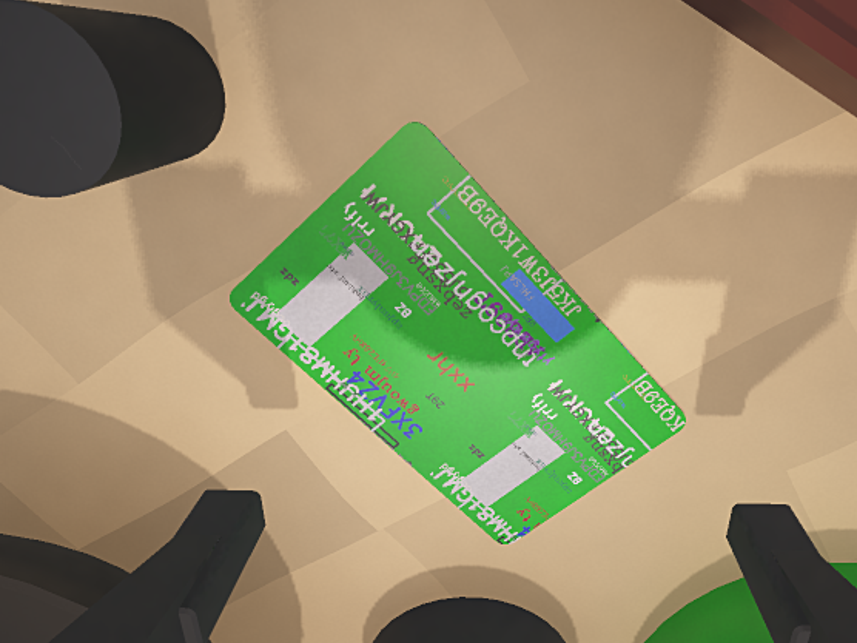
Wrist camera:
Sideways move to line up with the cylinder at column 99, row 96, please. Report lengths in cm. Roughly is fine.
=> Left: 5 cm.
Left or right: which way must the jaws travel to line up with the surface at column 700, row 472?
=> Right.
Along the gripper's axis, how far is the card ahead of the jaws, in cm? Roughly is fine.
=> 2 cm.
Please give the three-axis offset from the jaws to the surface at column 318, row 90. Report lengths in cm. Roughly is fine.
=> Left: 3 cm, up: 7 cm, forward: 2 cm.
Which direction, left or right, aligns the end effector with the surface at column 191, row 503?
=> Left.
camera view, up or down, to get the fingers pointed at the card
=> Up.
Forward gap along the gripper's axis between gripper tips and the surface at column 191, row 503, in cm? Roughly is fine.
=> 2 cm.
